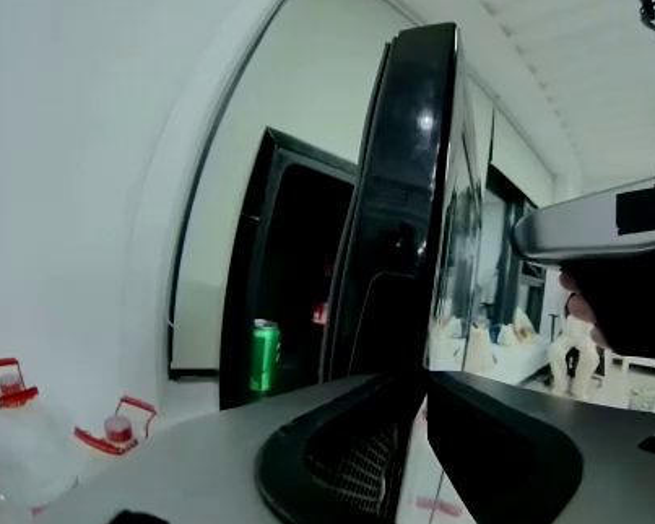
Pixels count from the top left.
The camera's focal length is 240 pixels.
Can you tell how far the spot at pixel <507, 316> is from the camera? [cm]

210.4

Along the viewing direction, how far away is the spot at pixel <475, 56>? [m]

1.283

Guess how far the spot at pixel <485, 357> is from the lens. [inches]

52.1

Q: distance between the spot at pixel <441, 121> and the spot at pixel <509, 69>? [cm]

237.3

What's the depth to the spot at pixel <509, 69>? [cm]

130.2

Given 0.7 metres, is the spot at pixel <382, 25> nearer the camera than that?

No.

